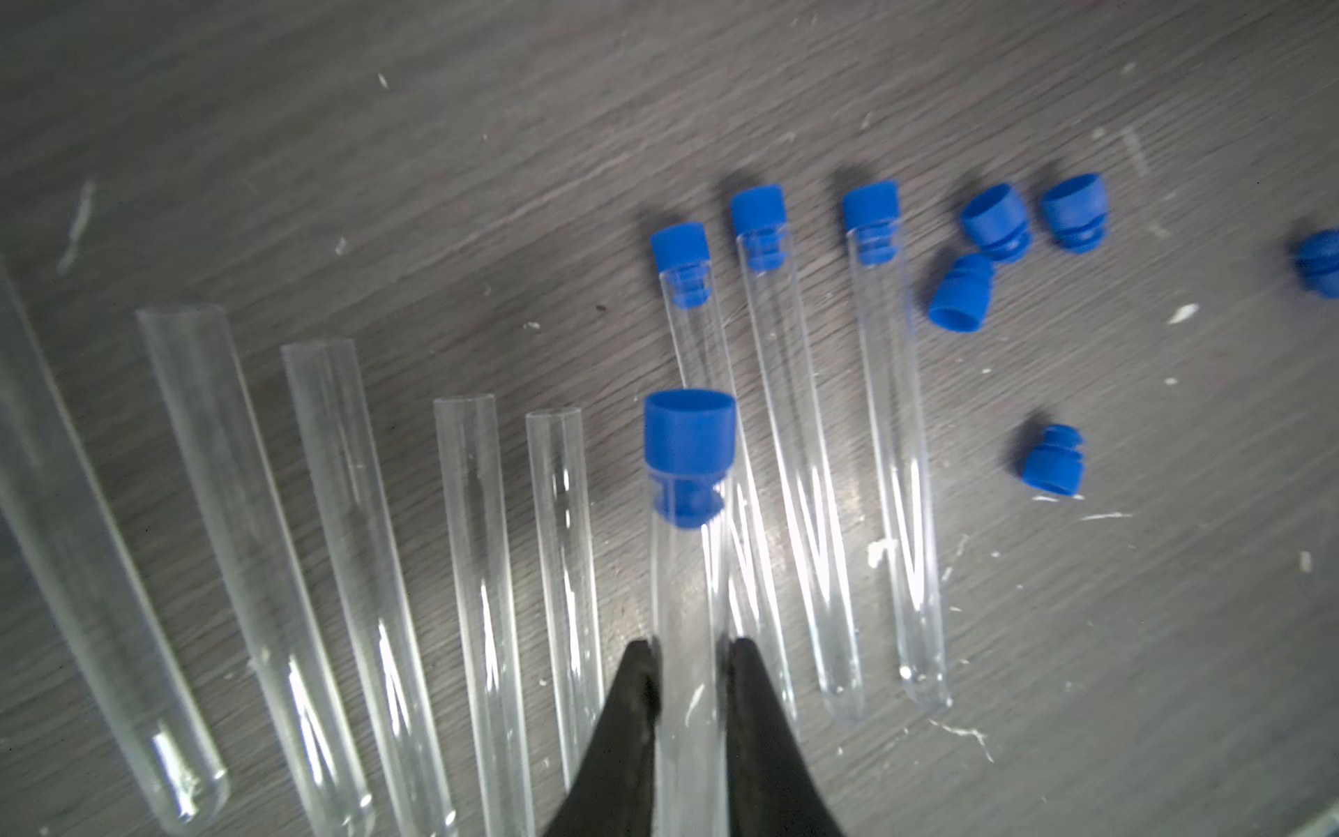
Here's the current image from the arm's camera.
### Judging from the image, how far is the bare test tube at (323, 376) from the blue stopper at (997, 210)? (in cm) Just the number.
19.8

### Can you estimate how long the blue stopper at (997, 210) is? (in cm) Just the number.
2.2

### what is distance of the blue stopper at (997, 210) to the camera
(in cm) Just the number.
13.8

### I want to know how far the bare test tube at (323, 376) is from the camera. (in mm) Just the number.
128

